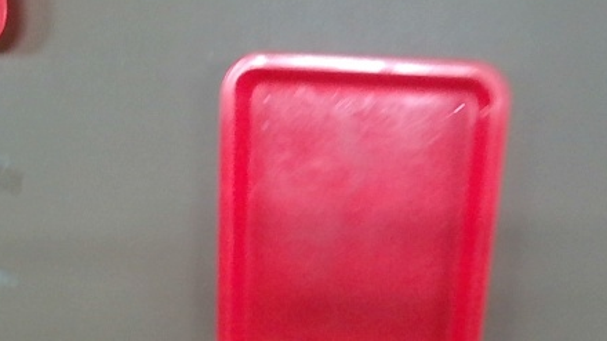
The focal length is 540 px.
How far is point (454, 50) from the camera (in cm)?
50.2
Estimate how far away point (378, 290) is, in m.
0.56
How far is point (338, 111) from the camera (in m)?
0.52
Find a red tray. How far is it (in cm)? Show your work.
Position in the image: (362, 167)
Edges: (219, 221), (492, 233)
Size in pixels = sqrt((492 - 219)^2 + (233 - 221)^2) = 273 px
Real size: about 26.5 cm
Depth = focal length * real size / size in pixels = 540 * 26.5 / 273 = 52.4 cm
